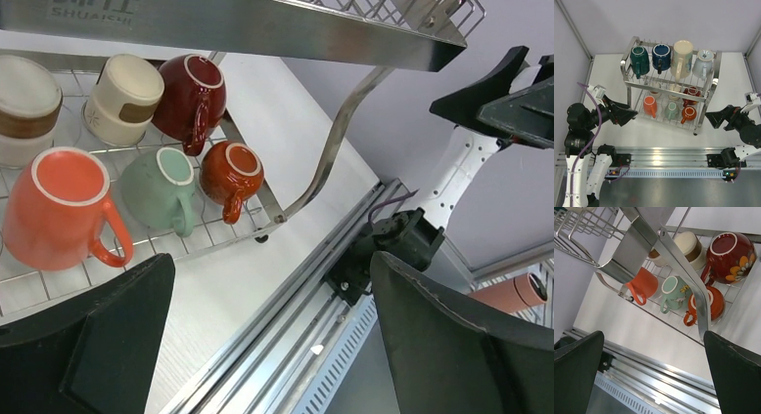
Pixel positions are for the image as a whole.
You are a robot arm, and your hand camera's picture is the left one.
Determine the length of the brown-banded cream cup at pixel column 122, row 95. Report lengths in inches.

4.2 in.

What depth does the camera see the brown-banded cream cup at pixel column 122, row 95 at in inches?

15.9 in.

